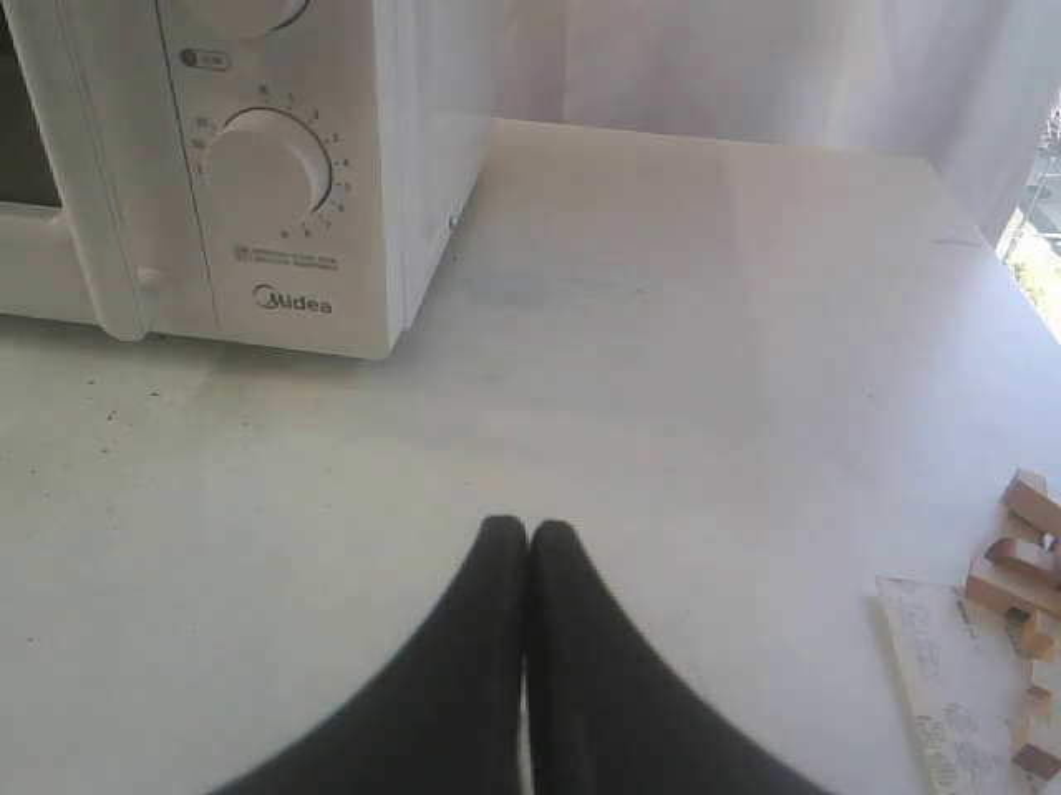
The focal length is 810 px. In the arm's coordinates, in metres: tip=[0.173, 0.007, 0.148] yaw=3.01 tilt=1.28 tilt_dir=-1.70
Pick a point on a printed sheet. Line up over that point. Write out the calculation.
Printed sheet: at (962, 679)
Spot straight below the gripper: below the image
Offset right in the image ≈ 0.146 m
Offset up in the image ≈ 0.077 m
Image right, in the arm's axes = (cos(yaw), sin(yaw)) = (cos(3.01), sin(3.01)) = (-0.991, 0.131)
Image up, in the arm's axes = (-sin(yaw), cos(yaw)) = (-0.131, -0.991)
Move = offset right × image right + offset up × image up = 0.146 × (-0.991, 0.131) + 0.077 × (-0.131, -0.991) = (-0.155, -0.057) m
Goal = tip + move = (0.173, 0.007) + (-0.155, -0.057) = (0.018, -0.050) m
Distance to move = √((-0.155)² + (-0.057)²) = 0.165 m
Lined up to begin with (within 0.02 m)? 0.165 ≥ 0.02, so no
